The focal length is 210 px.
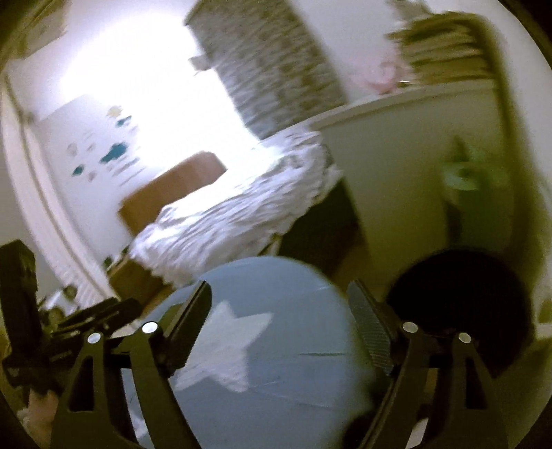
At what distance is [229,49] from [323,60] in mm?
1064

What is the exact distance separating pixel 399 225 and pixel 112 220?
273.0 cm

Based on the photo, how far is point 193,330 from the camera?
0.290 ft

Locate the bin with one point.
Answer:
(462, 304)

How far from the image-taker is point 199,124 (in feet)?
8.230

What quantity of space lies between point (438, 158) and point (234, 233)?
75.2 centimetres

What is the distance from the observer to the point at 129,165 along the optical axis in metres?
2.121

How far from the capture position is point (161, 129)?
2386 mm

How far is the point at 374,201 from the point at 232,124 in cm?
223.4

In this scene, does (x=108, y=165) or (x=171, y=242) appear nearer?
(x=171, y=242)

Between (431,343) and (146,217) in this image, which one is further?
(146,217)

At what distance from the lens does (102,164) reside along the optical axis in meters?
1.860

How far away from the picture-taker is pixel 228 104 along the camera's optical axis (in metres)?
2.152

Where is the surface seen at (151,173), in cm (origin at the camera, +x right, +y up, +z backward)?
(-163.4, 73.9, -233.6)

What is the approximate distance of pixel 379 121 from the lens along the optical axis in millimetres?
481

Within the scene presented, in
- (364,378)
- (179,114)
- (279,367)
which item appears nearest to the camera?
(364,378)

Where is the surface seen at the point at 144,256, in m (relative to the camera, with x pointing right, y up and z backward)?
(-1.296, -0.248, -1.766)

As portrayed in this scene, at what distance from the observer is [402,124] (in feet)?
1.464
